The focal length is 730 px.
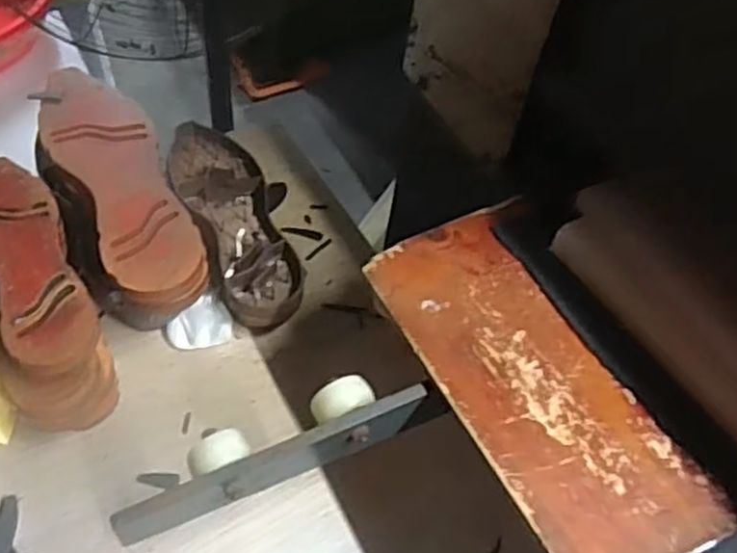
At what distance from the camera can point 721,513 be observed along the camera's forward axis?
1.681 ft

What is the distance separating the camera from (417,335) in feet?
1.860

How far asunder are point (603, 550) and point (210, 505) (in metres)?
0.250

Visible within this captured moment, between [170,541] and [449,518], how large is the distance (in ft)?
0.817

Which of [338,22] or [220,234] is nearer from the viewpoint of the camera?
[220,234]

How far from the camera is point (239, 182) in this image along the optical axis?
82.2 cm

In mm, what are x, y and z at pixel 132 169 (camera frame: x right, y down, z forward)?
(-240, -109, 709)

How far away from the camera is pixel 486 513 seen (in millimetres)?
683

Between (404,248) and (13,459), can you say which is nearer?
(404,248)

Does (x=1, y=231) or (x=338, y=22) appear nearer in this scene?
(x=1, y=231)

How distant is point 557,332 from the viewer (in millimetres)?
580

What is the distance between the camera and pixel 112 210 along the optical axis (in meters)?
0.673

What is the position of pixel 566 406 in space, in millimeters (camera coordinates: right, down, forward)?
(133, 88, 547)

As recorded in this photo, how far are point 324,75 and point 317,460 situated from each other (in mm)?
1731

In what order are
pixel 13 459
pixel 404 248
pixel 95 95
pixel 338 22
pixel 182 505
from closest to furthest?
1. pixel 182 505
2. pixel 404 248
3. pixel 13 459
4. pixel 95 95
5. pixel 338 22

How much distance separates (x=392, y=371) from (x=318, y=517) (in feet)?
0.521

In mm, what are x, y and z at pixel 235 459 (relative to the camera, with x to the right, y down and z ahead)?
(-95, 128, 514)

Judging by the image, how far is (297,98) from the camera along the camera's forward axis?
2014 mm

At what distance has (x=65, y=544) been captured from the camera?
633 millimetres

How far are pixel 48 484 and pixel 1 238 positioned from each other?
9.33 inches

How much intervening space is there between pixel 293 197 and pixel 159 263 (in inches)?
11.08

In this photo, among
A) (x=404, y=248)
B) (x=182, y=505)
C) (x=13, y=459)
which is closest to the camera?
(x=182, y=505)

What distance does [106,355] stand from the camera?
27.45 inches
